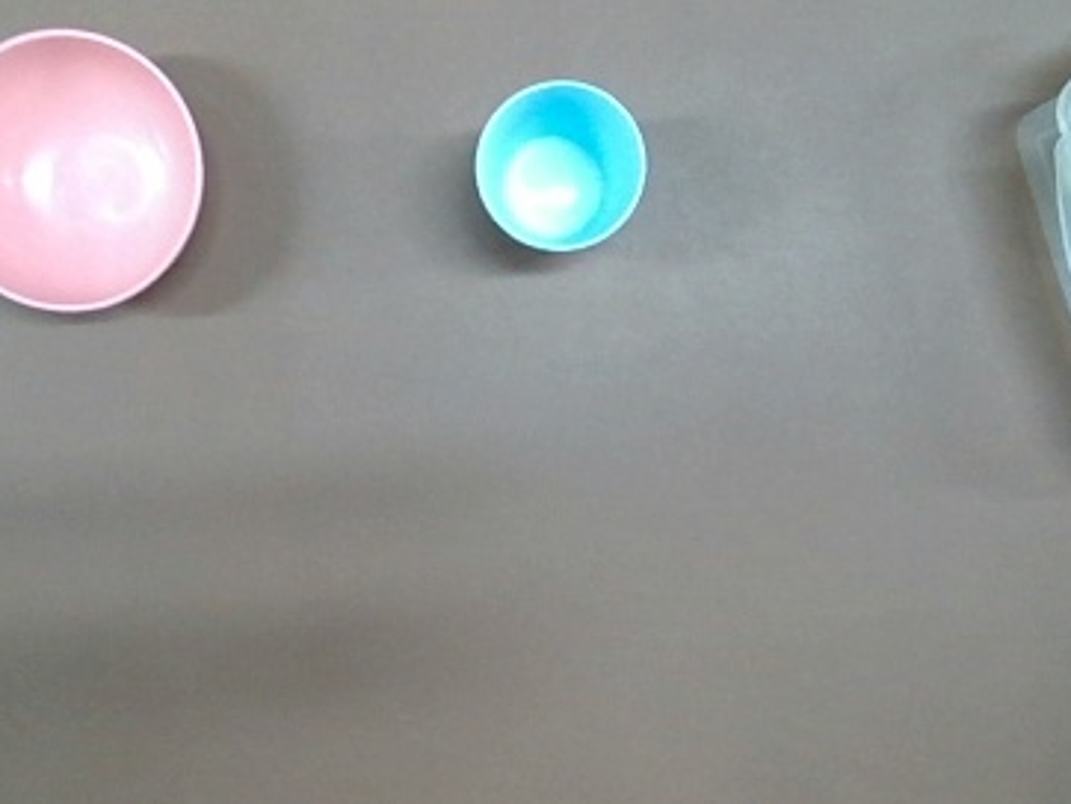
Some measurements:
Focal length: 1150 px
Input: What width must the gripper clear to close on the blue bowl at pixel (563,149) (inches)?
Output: Roughly 3.3 inches.
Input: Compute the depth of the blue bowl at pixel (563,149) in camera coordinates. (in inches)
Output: The blue bowl at pixel (563,149) sits about 23.2 inches away.
